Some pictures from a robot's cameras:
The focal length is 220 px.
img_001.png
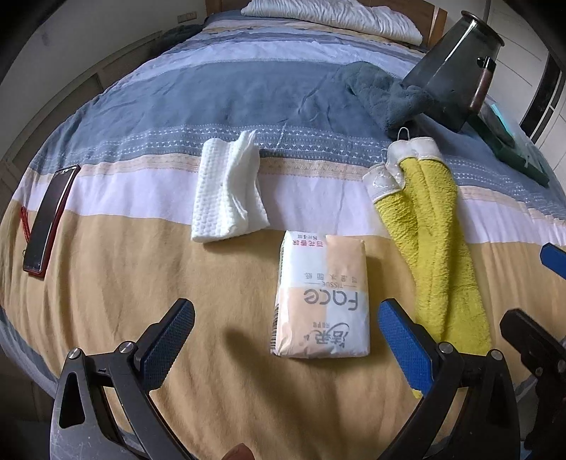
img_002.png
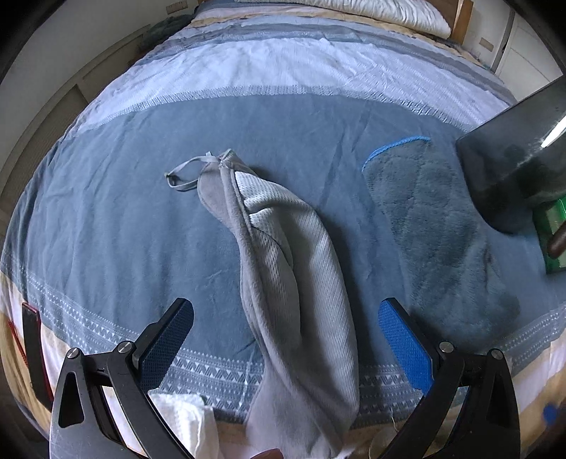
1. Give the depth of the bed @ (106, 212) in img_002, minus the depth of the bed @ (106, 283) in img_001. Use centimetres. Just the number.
4.7
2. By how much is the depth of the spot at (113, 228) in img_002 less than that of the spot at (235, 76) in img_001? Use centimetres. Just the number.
12.0
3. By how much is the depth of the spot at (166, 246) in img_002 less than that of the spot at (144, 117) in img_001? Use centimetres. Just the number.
7.3
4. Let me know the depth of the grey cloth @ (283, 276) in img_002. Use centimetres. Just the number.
11.8
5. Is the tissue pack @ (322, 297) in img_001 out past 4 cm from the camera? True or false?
True.
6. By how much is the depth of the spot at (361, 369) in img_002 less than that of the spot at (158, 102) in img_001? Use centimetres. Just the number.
12.9
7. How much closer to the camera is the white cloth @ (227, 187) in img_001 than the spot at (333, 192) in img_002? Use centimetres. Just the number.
3.1
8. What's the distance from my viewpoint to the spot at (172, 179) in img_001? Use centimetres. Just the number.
17.1
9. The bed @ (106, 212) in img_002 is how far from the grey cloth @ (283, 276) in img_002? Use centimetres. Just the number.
20.2
